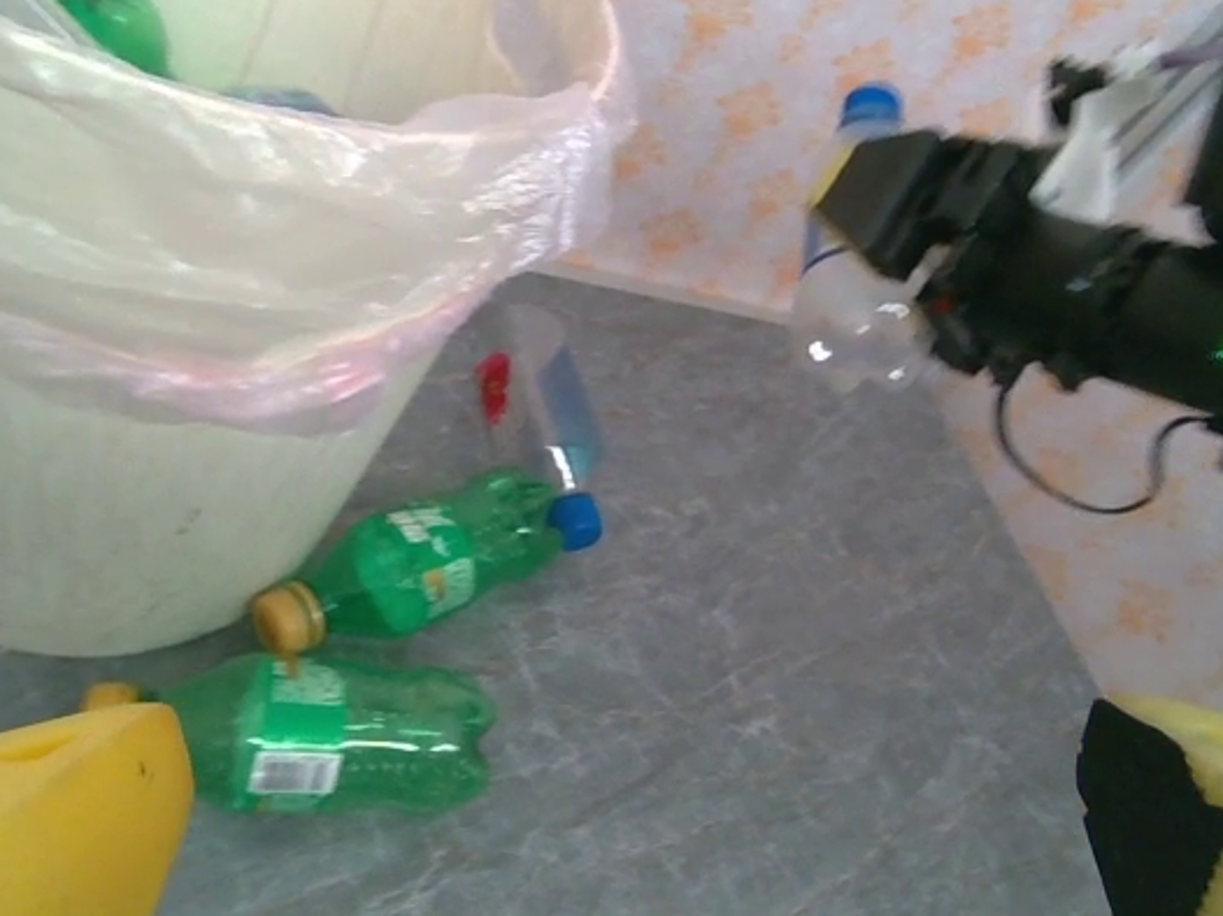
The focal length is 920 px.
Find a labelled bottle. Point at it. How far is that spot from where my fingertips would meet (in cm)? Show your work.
Where the fingertips would meet: pixel (628, 747), depth: about 9.4 cm
Labelled bottle: pixel (284, 733), depth: about 35.0 cm
Forward = object depth - fingertip depth = 35.0 - 9.4 = 25.6 cm
Right of the fingertips: about -12.9 cm
Down from the fingertips: about 9.0 cm
Straight-line distance = sqrt(forward^2 + right^2 + down^2) = sqrt(25.6^2 + (-12.9)^2 + 9.0^2) = 30.0 cm
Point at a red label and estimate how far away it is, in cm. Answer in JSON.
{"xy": [496, 370], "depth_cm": 57.7}
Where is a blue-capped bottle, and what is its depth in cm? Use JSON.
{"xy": [856, 326], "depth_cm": 39.3}
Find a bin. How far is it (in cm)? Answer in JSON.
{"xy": [145, 389], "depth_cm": 24.4}
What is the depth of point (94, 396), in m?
0.246
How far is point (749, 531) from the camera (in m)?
0.642
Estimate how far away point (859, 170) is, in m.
0.386
